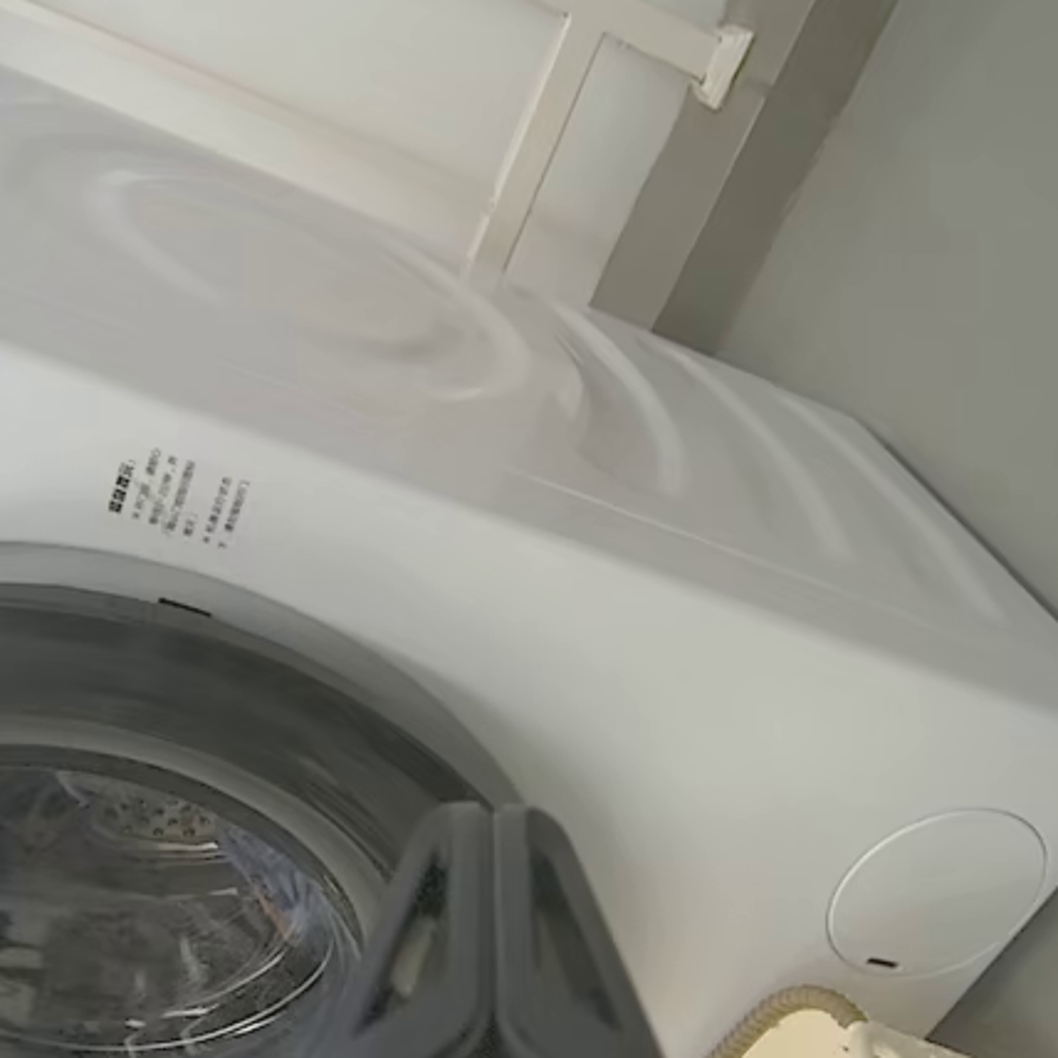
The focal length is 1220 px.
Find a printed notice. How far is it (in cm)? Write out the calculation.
Position in the image: (186, 500)
Edges: (117, 472), (242, 519)
Span in the image = √((242 - 117)² + (519 - 472)²) = 134 px
True span ≈ 4.5 cm
Depth = focal length · true span / span in the image = 1220 · 4.5 / 134 = 41.0 cm
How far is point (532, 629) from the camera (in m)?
0.471
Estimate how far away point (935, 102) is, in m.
0.952
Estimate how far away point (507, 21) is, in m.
1.141
